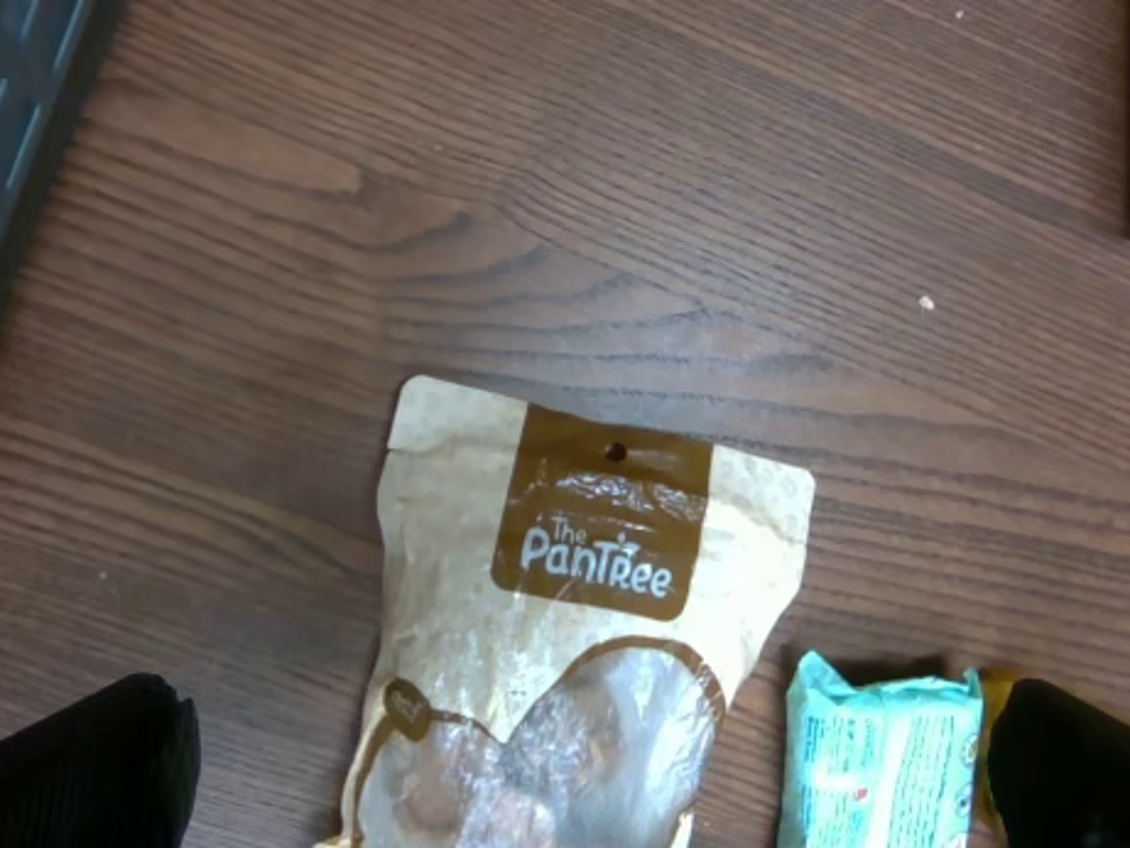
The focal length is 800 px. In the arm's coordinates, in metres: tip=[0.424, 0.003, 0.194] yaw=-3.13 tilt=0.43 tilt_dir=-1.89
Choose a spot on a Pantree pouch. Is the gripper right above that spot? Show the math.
Pantree pouch: at (596, 542)
Going straight down, the gripper lands at: (491, 518)
Error right in the picture ≈ 0.036 m
Error up in the picture ≈ -0.008 m
Picture right, in the arm's axes = (cos(yaw), sin(yaw)) = (cos(-3.13), sin(-3.13)) = (-1.000, -0.012)
Picture up, in the arm's axes = (-sin(yaw), cos(yaw)) = (0.012, -1.000)
Move = error right × picture right + error up × picture up = 0.036 × (-1.000, -0.012) + (-0.008) × (0.012, -1.000) = (-0.036, 0.008) m
New position = tip + move = (0.424, 0.003) + (-0.036, 0.008) = (0.388, 0.011) m
Distance to move = √((-0.036)² + 0.008²) = 0.037 m
Lined up (within 0.02 m)? 0.037 ≥ 0.02, so no
